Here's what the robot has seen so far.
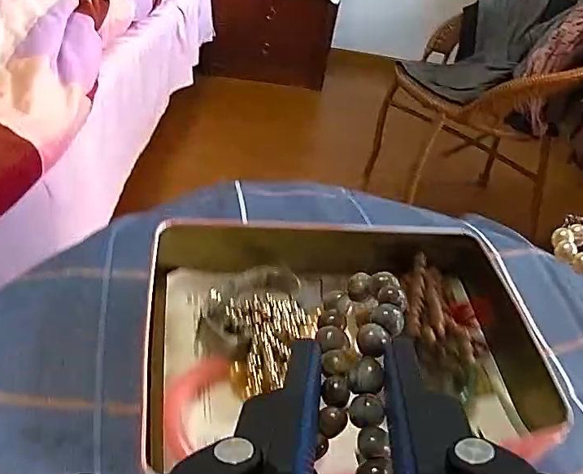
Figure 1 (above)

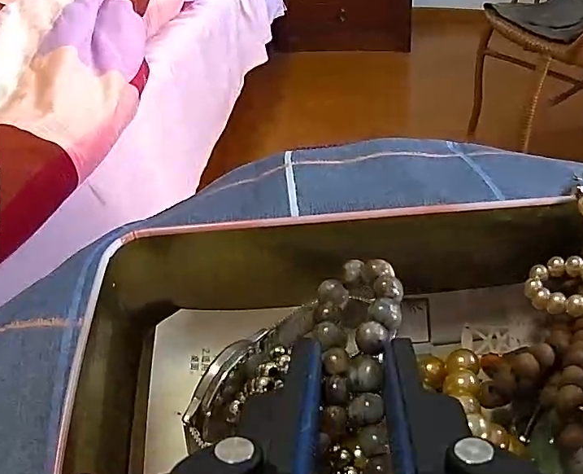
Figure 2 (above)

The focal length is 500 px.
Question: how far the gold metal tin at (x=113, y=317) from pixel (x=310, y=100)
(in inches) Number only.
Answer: 62.1

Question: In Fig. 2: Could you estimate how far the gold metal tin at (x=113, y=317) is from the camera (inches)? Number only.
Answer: 5.6

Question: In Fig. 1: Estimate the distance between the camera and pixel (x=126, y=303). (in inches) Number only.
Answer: 11.0

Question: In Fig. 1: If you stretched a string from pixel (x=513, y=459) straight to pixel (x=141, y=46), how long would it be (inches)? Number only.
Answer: 48.6

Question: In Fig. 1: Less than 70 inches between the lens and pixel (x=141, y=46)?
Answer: yes

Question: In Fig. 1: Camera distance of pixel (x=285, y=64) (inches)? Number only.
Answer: 81.1

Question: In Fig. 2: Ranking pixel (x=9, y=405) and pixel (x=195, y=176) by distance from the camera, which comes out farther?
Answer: pixel (x=195, y=176)

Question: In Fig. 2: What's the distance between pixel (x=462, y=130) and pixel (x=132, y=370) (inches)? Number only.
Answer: 56.8

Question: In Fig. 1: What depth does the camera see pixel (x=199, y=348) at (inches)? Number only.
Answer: 10.2

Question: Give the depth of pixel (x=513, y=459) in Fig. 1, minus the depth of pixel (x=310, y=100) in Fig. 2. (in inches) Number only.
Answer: -61.8

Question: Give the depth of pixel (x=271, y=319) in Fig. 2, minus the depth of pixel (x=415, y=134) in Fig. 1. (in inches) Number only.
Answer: -64.9

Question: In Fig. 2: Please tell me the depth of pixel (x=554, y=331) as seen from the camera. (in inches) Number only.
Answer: 5.1

